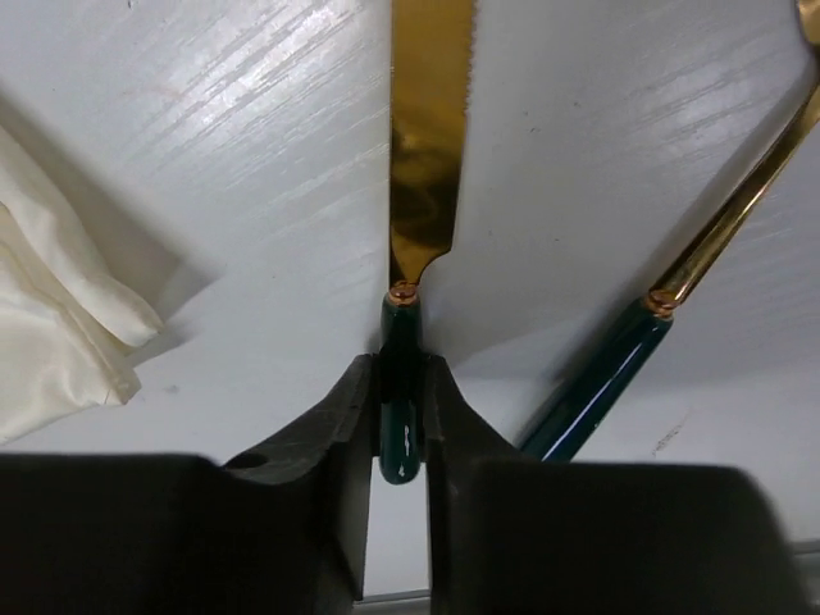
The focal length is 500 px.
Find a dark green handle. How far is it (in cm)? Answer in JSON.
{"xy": [584, 397], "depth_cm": 13.6}
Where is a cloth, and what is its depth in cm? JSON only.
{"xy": [72, 320], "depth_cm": 13.8}
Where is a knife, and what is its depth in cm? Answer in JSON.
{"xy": [431, 28], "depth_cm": 9.4}
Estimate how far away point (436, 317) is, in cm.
13.8
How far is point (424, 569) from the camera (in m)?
0.241
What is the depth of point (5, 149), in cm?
11.9
